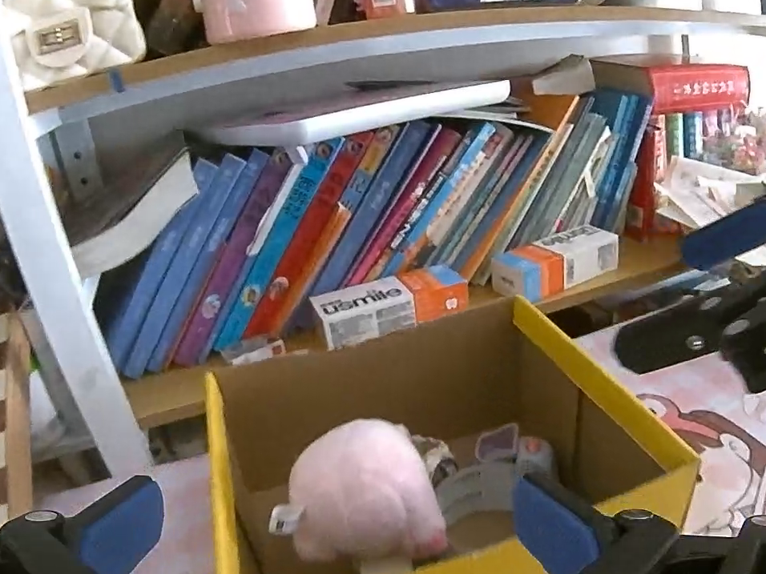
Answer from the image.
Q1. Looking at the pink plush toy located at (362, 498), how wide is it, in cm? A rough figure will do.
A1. about 8cm

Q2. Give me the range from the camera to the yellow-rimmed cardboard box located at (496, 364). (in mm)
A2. about 456mm

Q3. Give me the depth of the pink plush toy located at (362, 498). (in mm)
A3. about 289mm

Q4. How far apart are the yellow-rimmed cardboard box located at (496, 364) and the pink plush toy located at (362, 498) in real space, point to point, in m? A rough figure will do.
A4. about 0.21m

